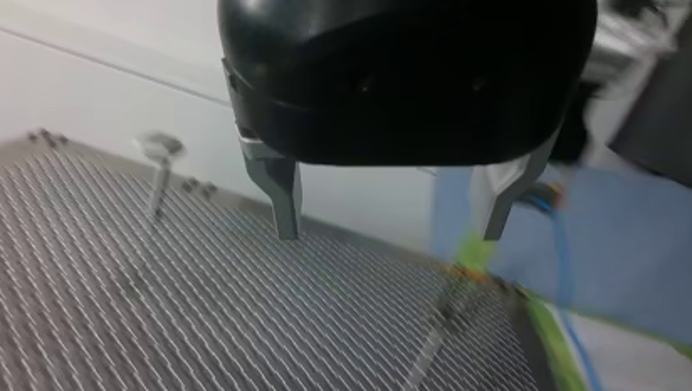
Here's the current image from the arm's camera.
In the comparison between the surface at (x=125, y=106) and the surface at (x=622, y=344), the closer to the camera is the surface at (x=622, y=344).
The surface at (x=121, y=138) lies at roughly 1.3 metres from the camera.
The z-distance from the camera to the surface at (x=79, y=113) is 1.2 metres.
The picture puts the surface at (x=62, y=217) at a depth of 0.6 metres.
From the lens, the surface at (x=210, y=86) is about 1.3 metres away.
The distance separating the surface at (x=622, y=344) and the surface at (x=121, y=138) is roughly 1.2 metres.
